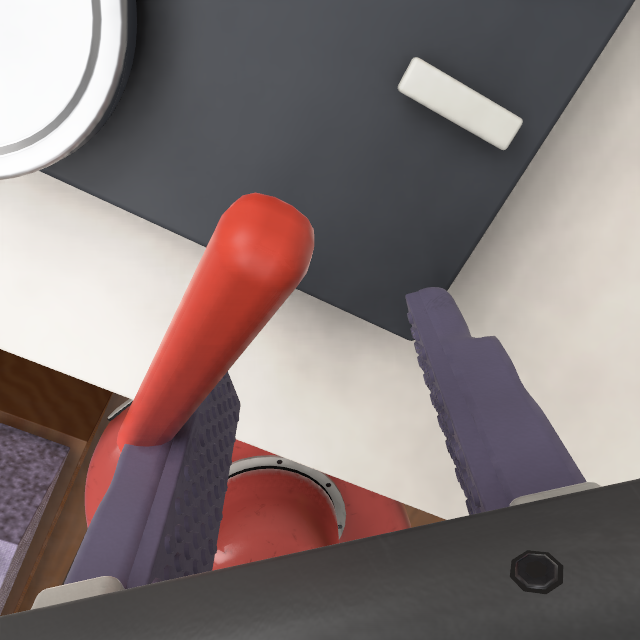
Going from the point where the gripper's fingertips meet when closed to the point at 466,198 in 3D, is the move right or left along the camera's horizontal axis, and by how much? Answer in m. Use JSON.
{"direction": "right", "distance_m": 0.037}

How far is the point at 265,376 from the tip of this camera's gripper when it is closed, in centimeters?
5.2

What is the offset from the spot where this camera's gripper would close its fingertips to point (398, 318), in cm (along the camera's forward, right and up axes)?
(1.2, 2.2, 0.8)

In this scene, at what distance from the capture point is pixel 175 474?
10.6cm

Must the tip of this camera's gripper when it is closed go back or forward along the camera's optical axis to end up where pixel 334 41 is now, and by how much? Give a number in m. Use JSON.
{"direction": "back", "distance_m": 0.018}

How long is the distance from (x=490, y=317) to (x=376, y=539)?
141 mm

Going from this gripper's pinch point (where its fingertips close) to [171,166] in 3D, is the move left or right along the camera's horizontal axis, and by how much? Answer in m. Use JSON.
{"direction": "left", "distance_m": 0.036}

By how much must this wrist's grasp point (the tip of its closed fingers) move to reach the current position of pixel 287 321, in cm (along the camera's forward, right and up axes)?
(3.9, -1.0, 0.8)

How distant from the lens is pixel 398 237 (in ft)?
0.508

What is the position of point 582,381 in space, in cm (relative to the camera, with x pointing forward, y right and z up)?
(20.6, 9.1, -2.1)

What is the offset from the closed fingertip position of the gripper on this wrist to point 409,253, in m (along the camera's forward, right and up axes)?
(0.004, 0.024, 0.026)

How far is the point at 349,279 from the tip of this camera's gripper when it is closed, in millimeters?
21

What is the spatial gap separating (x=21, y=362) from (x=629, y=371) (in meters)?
1.013

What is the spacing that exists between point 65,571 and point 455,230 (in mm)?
1390

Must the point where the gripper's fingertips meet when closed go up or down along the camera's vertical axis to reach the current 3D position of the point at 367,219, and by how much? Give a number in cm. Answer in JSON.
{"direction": "up", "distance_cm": 3.4}

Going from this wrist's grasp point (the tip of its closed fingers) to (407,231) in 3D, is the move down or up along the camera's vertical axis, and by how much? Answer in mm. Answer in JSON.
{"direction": "up", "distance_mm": 31}

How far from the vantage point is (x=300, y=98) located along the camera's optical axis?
139 millimetres

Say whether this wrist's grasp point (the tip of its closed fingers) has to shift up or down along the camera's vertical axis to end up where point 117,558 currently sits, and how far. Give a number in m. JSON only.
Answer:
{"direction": "down", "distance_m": 0.028}

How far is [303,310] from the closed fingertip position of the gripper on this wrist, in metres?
0.039

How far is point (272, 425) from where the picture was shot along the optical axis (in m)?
0.208
